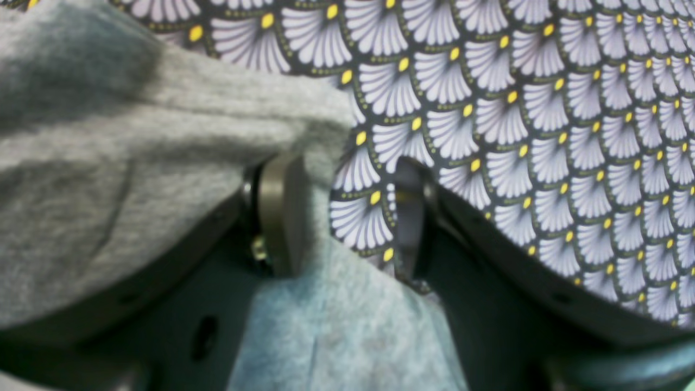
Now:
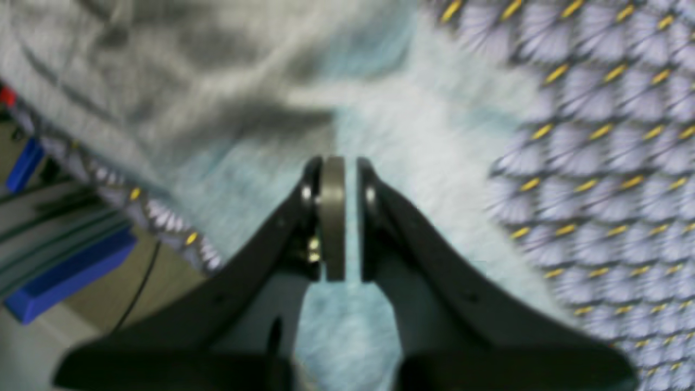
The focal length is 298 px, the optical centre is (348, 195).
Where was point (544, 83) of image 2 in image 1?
[342, 84]
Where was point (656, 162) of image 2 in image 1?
[491, 135]
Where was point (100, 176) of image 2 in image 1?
out of view
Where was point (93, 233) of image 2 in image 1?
out of view
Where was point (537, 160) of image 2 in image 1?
[370, 167]
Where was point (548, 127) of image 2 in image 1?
[366, 128]
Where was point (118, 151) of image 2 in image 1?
out of view
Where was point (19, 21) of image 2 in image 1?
out of view
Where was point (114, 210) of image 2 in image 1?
out of view
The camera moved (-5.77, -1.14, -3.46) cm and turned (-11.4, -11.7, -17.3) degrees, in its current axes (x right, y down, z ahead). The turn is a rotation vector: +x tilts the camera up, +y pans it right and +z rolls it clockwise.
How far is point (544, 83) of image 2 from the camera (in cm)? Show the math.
Match in image 1: (342, 84)
Lens distortion: small
With the camera's turn undone = (342, 84) rotated by (11.4, 11.7, 17.3) degrees = (453, 20)
Disparity in x = 453 − 544 = -91 px
Pixels from centre = 453 − 348 = 105 px
Depth = (focal length × move right − pixels from centre × move ahead) ÷ disparity = (298 × (-5.77) − 105 × (-3.46)) ÷ (-91) = (-1719.46 − (-363.3)) ÷ (-91) = -1356.16 ÷ (-91) = 14.9 cm
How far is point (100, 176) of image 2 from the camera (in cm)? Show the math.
Match in image 1: out of view, so can't triangulate
Estimated depth ≈ 16.4 cm
